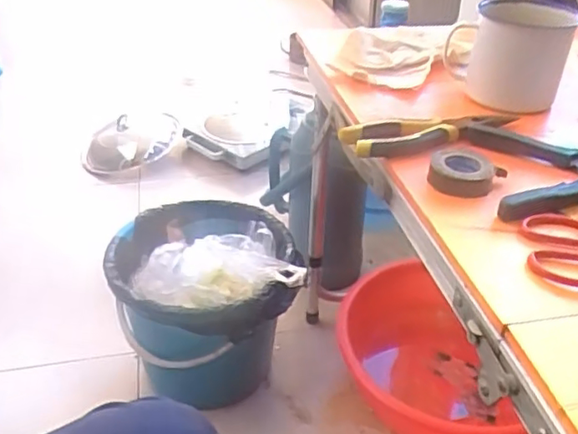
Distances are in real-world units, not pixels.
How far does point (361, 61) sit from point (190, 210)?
1.425 feet

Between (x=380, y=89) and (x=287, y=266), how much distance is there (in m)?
0.29

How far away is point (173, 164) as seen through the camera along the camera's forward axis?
1.64m

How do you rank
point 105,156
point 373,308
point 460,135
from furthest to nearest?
point 105,156
point 373,308
point 460,135

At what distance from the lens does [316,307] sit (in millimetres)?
1102

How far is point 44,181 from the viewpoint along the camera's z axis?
1629 mm

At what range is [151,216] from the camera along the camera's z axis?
999 millimetres

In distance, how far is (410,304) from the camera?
41.85 inches

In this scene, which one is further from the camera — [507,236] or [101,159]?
[101,159]

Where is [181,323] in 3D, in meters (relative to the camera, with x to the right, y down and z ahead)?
(-0.152, 0.150, 0.834)

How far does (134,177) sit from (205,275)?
0.78 meters

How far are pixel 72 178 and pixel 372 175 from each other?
4.178ft

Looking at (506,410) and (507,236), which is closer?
(507,236)

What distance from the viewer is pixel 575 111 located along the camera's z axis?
60.9cm

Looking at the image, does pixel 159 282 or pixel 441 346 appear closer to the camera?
pixel 159 282

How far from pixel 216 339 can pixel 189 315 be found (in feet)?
0.17

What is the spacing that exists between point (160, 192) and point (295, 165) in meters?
0.68

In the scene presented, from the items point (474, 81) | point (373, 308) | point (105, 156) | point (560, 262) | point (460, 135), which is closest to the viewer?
point (560, 262)

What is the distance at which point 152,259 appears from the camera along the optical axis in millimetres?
922

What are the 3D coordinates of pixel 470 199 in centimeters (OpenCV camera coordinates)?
(15.0, -1.4, 48.5)

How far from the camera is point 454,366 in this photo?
39.66 inches

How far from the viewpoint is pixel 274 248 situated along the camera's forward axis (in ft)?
3.22

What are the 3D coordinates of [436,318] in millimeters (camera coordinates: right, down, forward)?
(265, 182, 1058)
